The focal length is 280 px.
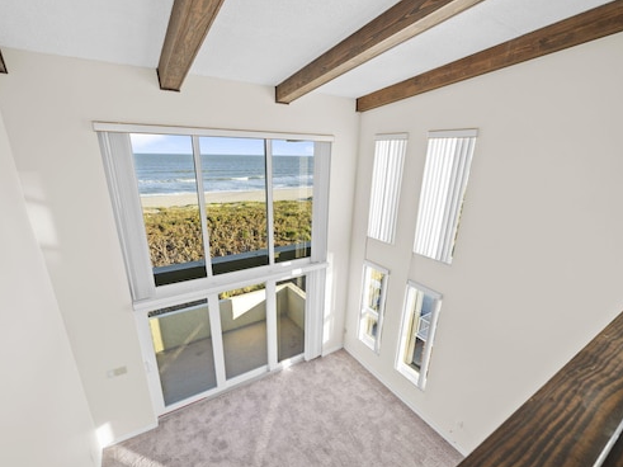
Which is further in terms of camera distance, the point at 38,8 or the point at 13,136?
the point at 13,136

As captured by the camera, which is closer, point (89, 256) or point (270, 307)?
point (89, 256)

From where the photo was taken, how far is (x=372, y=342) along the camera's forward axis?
4.32m

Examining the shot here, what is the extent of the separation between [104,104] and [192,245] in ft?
5.15

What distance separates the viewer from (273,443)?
3145 mm

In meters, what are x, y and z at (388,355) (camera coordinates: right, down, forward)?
(1.07, 1.73, 3.92)

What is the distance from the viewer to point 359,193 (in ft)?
13.5

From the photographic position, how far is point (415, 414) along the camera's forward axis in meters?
3.56

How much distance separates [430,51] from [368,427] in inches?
158

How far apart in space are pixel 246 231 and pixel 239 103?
151cm

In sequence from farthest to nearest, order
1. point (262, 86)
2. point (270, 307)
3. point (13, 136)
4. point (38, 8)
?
point (270, 307) → point (262, 86) → point (13, 136) → point (38, 8)

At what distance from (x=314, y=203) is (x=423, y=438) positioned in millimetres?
3183

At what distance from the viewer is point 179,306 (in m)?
3.32

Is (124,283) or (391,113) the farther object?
(391,113)

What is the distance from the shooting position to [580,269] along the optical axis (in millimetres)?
2170

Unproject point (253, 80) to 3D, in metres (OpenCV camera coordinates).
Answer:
(-0.63, -1.59, 2.99)

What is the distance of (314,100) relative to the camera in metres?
3.56

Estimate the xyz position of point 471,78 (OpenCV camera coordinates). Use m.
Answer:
(1.43, -1.39, 2.66)

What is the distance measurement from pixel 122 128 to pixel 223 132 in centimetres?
92

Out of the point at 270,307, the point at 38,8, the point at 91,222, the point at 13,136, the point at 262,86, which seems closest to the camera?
the point at 38,8

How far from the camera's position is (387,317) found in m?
3.87

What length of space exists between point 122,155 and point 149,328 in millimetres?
1861

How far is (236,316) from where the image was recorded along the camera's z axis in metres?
4.03
